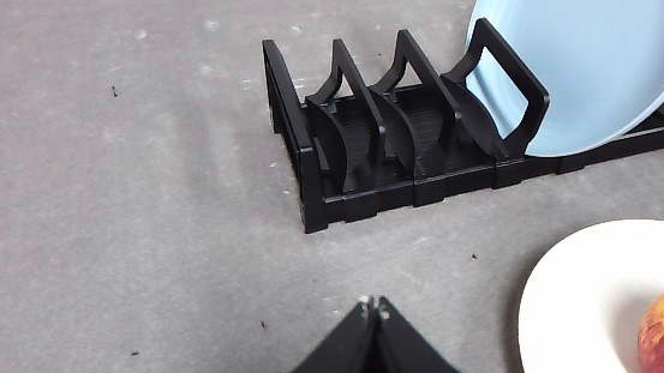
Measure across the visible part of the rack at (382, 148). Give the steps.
Actual size ≈ 12.4 cm
Edges: (489, 22), (525, 178)
Size in pixels = sqrt((525 - 489)^2 + (178 - 22)^2) = 160 px
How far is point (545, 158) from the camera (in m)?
0.41
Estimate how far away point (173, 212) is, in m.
0.39
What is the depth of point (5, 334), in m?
0.32
